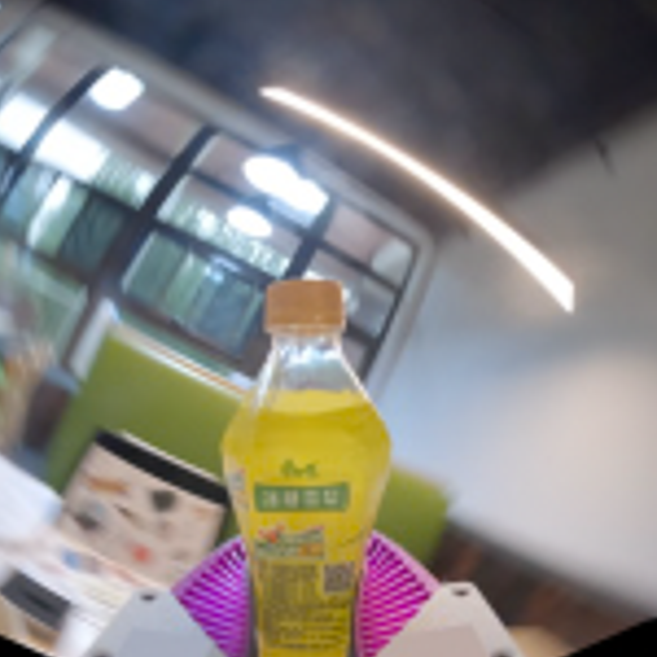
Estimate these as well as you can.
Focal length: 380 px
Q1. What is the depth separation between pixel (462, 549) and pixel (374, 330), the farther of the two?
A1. 2.17 meters

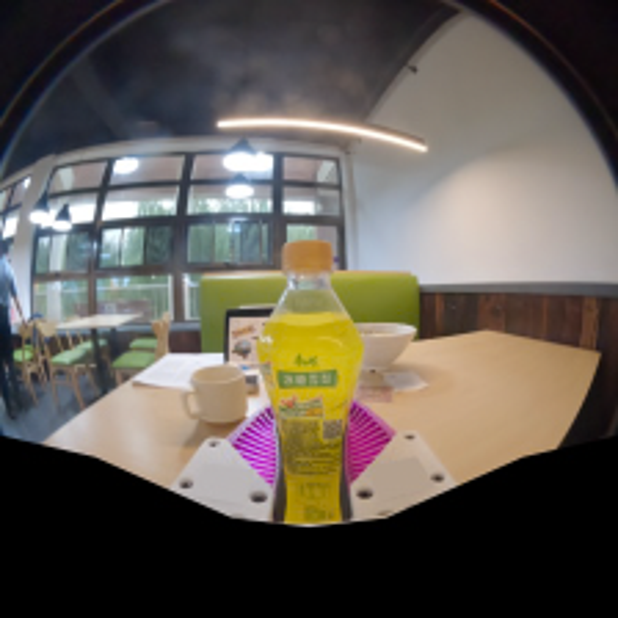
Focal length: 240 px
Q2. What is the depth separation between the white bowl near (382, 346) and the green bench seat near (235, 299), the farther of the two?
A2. 0.74 meters

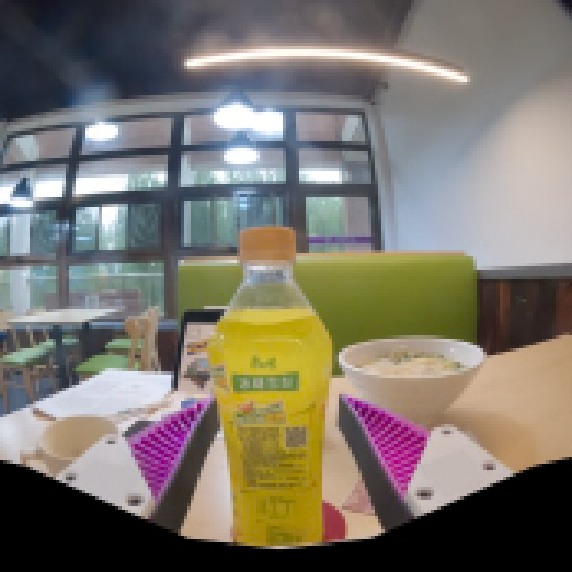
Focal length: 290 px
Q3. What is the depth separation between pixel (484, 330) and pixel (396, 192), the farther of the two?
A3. 1.43 meters

